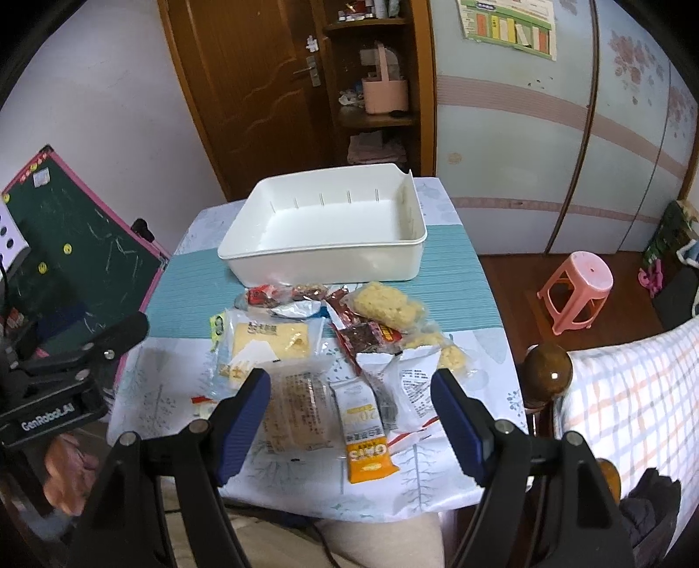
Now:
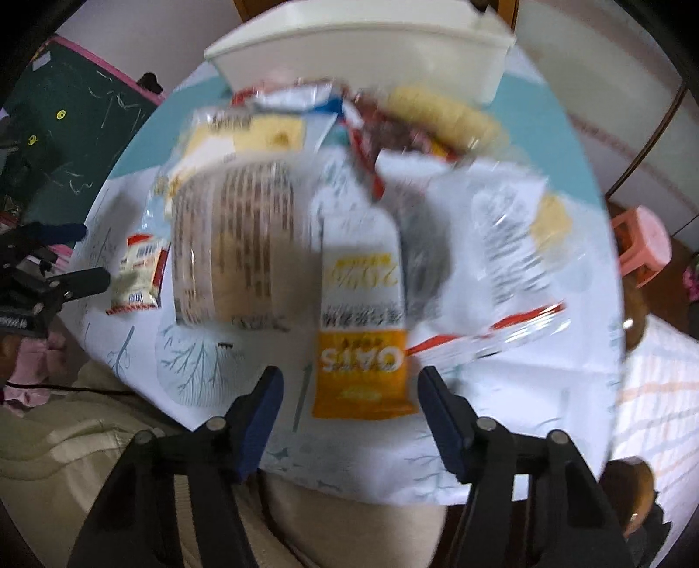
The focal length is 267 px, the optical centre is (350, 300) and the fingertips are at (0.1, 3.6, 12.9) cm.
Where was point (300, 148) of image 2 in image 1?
[311, 346]
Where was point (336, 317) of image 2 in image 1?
[352, 436]
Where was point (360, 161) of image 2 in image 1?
[345, 351]
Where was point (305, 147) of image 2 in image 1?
[312, 341]
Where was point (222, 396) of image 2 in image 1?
[297, 486]
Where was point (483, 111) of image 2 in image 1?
[413, 285]
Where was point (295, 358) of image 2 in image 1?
[336, 458]
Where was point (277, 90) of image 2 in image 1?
[285, 300]
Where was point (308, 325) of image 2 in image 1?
[340, 442]
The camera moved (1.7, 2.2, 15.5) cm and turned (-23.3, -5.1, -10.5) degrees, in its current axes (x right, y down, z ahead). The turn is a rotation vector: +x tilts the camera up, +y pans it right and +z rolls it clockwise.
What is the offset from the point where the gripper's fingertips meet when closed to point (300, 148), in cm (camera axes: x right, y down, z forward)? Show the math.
Match in image 1: (311, 346)
Lens distortion: too large to triangulate
Depth by eye ≈ 15.9 cm
Right of the camera ≈ -3.4 cm
Down from the camera ≈ -10.4 cm
Offset = (right, down, depth) − fingertips = (-3.4, -10.4, 15.9) − (0.1, 3.6, 12.9) = (-3.5, -14.0, 3.0) cm
If I closed now, would that point be between the fingertips? no
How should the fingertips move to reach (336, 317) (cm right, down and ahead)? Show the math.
Match in image 1: (352, 436)
Lens distortion: too large to triangulate
Depth by eye ≈ 11.7 cm
Right of the camera = (x − centre x) × depth / focal length = (336 − 350) × 11.7 / 267 = -0.6 cm
Down from the camera = (y − centre y) × depth / focal length = (317 − 300) × 11.7 / 267 = 0.7 cm
Offset = (right, down, depth) − fingertips = (-0.6, 0.7, 11.7) − (0.1, 3.6, 12.9) = (-0.7, -2.9, -1.2) cm
If I closed now, would that point be between the fingertips? no
